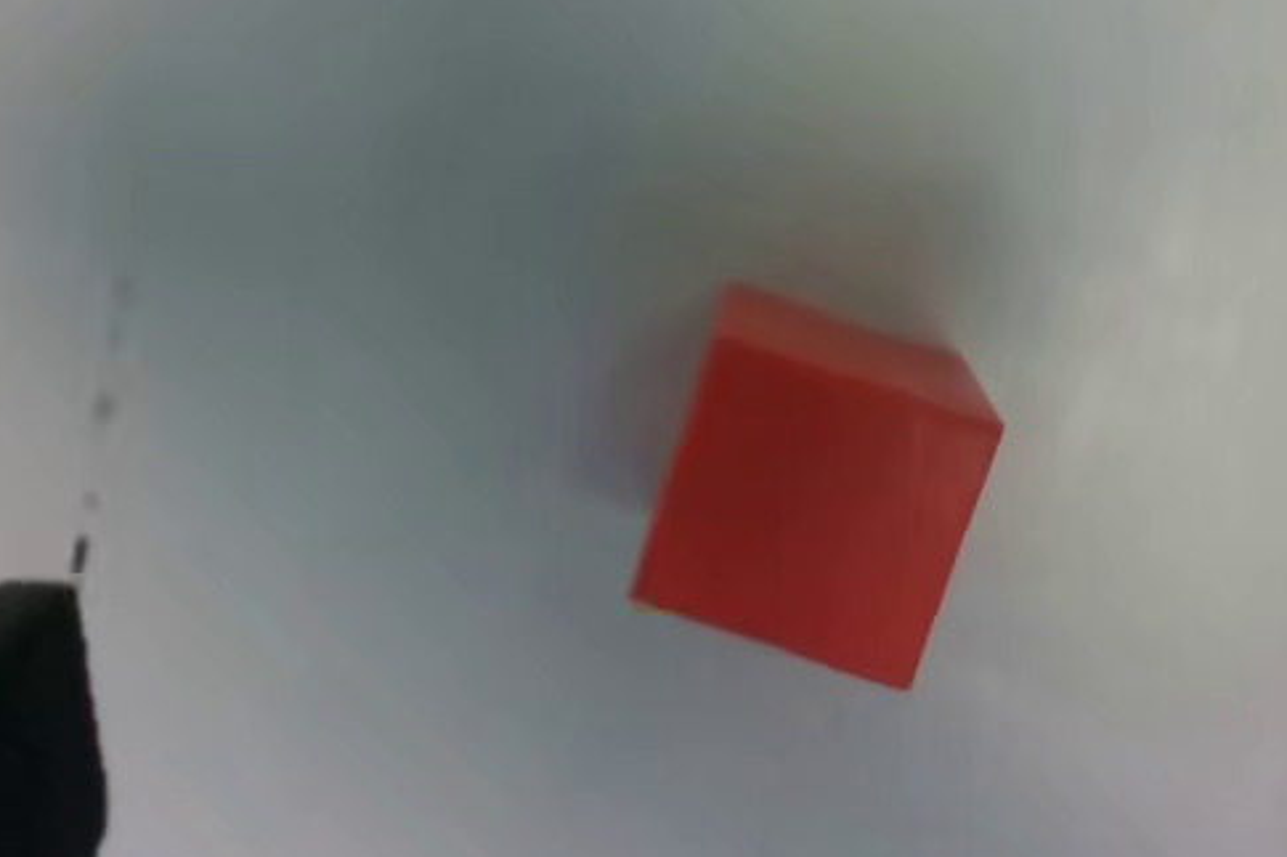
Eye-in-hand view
- Give your best guess for how wide the red block is. [cm] Digits only.
= 4.0
- please estimate depth for the red block
[cm] Digits only.
= 21.8
